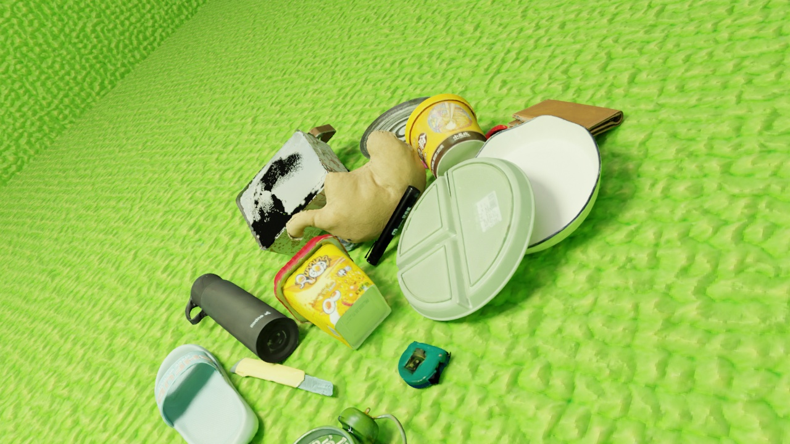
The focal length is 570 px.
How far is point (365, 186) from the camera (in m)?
0.803
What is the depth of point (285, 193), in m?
0.915
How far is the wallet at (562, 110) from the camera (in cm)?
82.8
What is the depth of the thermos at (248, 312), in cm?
86.4
